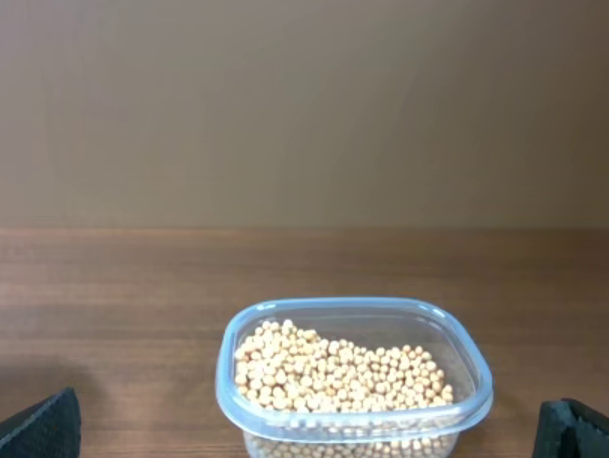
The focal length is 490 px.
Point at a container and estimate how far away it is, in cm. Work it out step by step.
Location: (339, 448)
Endpoints: (218, 396), (492, 386)
Apparent size = √((492 - 218)² + (396 - 386)²) = 274 px
Physical size ≈ 15.6 cm
Depth = focal length × physical size / apparent size = 490 × 15.6 / 274 = 27.9 cm
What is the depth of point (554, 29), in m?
0.564
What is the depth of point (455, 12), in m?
0.546
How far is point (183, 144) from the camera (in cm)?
58.1
